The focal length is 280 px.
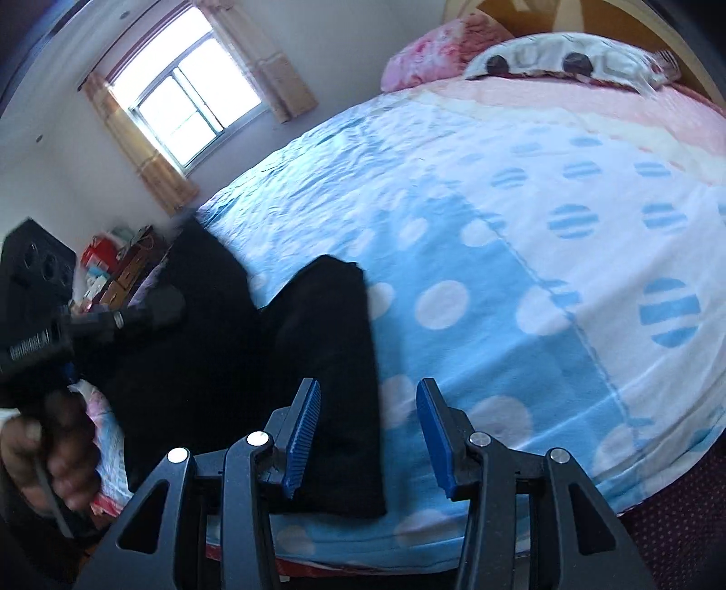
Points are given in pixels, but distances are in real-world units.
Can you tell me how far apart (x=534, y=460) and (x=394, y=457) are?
6.7 cm

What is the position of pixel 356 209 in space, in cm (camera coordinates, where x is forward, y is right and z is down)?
(28.9, -1.1, -11.1)

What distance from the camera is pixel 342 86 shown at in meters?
1.608

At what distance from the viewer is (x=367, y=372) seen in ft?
0.465

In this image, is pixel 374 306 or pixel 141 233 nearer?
pixel 374 306

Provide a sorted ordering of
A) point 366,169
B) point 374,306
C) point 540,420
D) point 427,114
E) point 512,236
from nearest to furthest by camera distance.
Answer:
point 540,420 < point 512,236 < point 374,306 < point 366,169 < point 427,114

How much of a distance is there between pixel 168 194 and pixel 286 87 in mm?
1322

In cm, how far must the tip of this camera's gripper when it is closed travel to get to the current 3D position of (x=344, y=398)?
1.5

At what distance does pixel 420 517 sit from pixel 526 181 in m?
0.204

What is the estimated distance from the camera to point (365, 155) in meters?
0.417

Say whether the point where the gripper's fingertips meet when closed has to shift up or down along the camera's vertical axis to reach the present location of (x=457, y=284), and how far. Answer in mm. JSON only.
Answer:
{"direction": "up", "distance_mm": 51}

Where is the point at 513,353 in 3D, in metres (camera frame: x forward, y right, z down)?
(0.102, 0.060, 0.017)

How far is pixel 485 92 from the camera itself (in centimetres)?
42.2

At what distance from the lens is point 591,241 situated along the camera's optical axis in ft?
0.316

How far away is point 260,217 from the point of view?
476 mm

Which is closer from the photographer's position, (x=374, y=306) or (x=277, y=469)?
(x=277, y=469)

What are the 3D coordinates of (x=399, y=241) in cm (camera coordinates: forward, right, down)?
(20.0, 2.5, -5.2)

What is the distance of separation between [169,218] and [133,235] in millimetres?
520

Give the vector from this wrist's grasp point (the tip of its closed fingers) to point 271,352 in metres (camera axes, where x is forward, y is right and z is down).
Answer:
(0.051, -0.066, -0.009)

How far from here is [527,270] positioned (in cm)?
11.7

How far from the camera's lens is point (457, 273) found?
0.148 m

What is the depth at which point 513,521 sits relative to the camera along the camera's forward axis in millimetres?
41

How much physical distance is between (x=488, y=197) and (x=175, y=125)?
8.852 feet

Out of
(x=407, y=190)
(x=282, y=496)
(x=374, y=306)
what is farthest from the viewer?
(x=407, y=190)

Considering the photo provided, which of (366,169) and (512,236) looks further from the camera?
(366,169)

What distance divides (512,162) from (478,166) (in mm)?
32

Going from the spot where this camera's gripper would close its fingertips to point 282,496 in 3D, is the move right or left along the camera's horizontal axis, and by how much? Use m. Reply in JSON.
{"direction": "left", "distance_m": 0.024}
